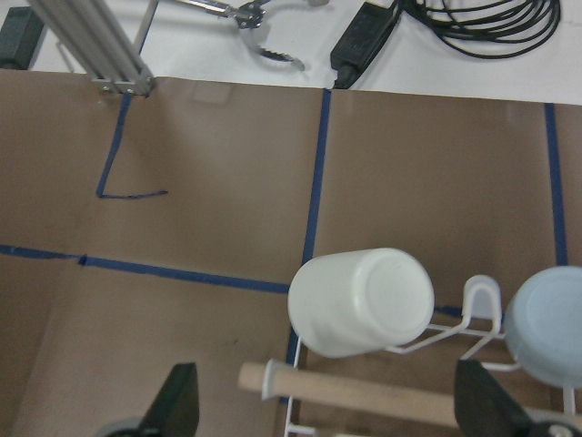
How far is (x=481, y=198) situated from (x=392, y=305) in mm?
231

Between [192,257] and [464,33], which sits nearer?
[192,257]

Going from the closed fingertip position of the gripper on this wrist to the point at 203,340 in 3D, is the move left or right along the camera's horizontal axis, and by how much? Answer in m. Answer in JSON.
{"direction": "left", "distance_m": 0.098}

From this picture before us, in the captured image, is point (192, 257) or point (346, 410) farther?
point (192, 257)

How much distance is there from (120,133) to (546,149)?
0.470m

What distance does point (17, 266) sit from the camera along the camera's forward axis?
45.5 centimetres

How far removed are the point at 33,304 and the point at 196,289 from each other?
0.573 feet

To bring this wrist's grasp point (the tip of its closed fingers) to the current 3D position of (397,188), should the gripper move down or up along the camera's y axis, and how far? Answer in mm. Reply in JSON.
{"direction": "up", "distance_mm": 88}

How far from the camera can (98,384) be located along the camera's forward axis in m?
0.403

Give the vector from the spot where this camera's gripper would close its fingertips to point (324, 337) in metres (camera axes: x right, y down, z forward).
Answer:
(0.009, 0.020, 0.118)

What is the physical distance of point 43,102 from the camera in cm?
53.0

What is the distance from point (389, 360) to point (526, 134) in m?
0.275

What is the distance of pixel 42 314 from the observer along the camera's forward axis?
0.433 meters

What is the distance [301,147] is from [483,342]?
0.863 feet

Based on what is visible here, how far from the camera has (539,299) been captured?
0.255 m

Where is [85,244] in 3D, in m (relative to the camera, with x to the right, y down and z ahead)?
(-0.224, 0.028, 0.455)

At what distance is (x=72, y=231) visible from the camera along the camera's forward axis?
0.462m

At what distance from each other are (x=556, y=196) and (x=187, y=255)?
37.6cm

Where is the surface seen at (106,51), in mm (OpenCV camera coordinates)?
(-196, -176, 445)

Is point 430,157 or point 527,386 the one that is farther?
point 430,157

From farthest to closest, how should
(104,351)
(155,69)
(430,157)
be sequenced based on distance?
1. (155,69)
2. (430,157)
3. (104,351)

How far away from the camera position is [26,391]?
40.7 cm

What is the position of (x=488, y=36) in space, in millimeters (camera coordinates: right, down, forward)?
(267, -248, 576)

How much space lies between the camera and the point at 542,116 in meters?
0.448

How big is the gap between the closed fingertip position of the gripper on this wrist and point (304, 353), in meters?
0.240

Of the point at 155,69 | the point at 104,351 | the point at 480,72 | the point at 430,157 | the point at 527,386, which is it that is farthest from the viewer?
the point at 155,69

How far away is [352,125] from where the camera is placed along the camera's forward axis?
47.0 centimetres
